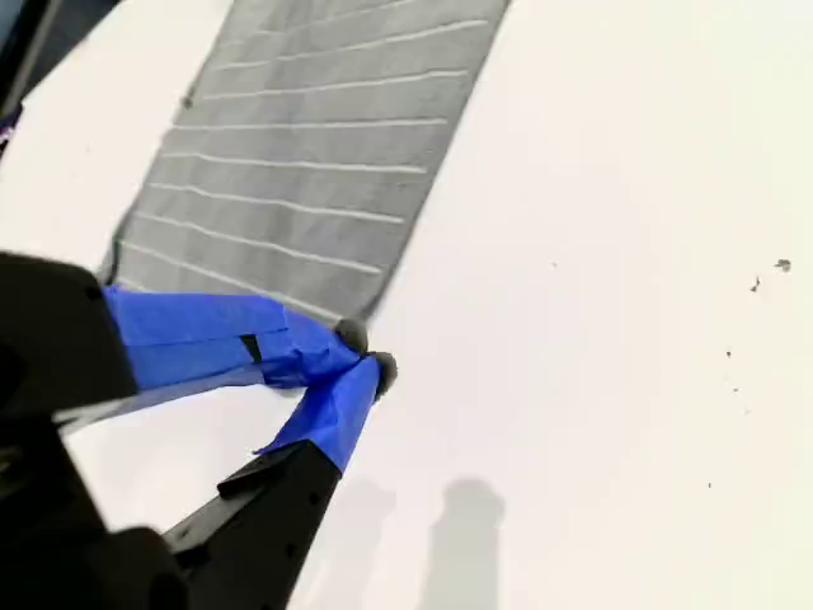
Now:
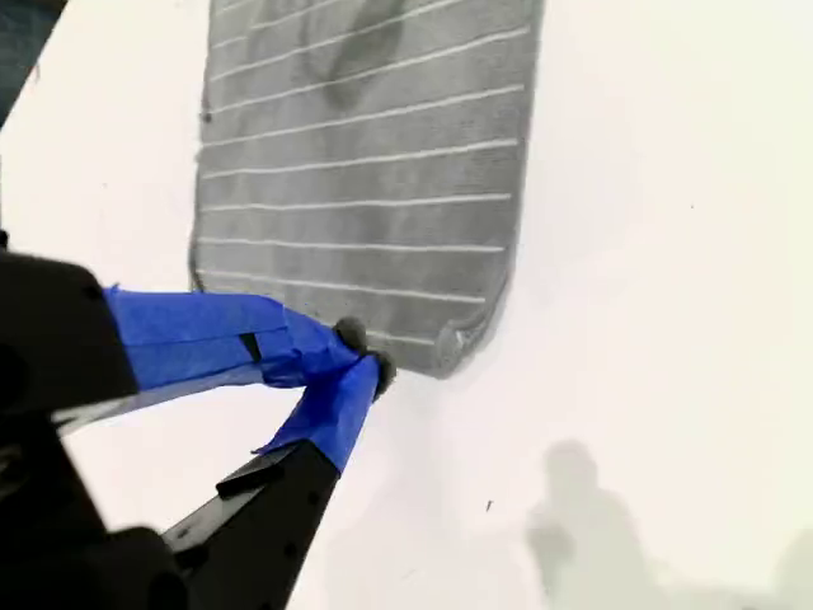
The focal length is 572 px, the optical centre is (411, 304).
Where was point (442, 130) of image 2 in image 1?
[369, 149]
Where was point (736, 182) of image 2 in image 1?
[600, 246]
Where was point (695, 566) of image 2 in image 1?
out of view
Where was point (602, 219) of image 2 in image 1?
[475, 259]
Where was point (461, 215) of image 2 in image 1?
[357, 231]
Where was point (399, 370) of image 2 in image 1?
hidden
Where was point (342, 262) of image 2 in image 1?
[241, 256]
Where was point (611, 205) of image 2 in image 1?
[487, 247]
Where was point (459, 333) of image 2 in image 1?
hidden
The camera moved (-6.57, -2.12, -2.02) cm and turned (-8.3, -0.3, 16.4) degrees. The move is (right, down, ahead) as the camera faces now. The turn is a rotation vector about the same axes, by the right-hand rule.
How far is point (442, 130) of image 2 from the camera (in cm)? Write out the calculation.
Same point in image 1: (369, 149)
Lens distortion: small
With the camera's turn undone = (369, 149) rotated by (8.3, 0.3, -16.4) degrees = (314, 76)
Shift in x = 314 - 442 = -128 px
Pixels from centre = 314 - 411 = -97 px
Depth = (focal length * move right - pixels from centre * move ahead) / shift = (572 * (-6.57) - (-97) * (-2.02)) / (-128) = (-3758.04 - 195.94) / (-128) = -3953.98 / (-128) = 30.9 cm
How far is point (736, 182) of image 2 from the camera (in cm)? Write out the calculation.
Same point in image 1: (600, 246)
Lens distortion: small
With the camera's turn undone = (600, 246) rotated by (8.3, 0.3, -16.4) degrees = (573, 107)
Shift in x = 573 - 736 = -163 px
Pixels from centre = 573 - 411 = 162 px
Depth = (focal length * move right - pixels from centre * move ahead) / shift = (572 * (-6.57) - 162 * (-2.02)) / (-163) = (-3758.04 - (-327.24)) / (-163) = -3430.8 / (-163) = 21.0 cm
